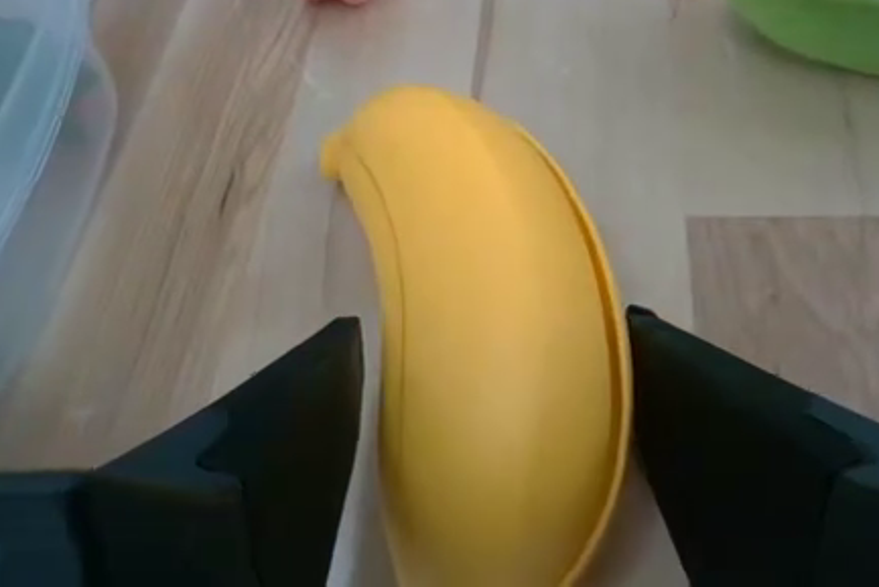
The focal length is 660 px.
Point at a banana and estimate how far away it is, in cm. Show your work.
Position in the image: (506, 354)
Edges: (384, 354), (619, 311)
Size in the image = √((619 − 384)² + (354 − 311)²) = 239 px
Physical size ≈ 3.7 cm
Distance = focal length × physical size ÷ size in the image = 660 × 3.7 ÷ 239 = 10.2 cm
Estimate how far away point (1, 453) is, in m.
0.127
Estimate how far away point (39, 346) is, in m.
0.138
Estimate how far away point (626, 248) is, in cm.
12.2
